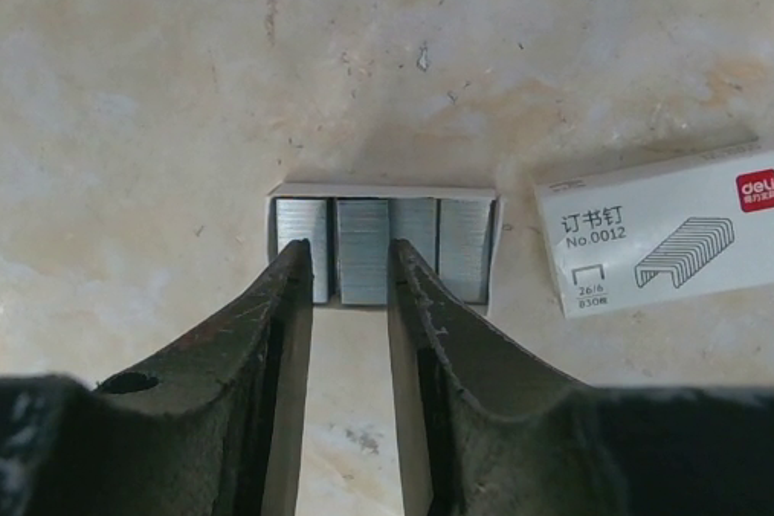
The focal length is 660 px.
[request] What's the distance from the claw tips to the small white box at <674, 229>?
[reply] 7.2 cm
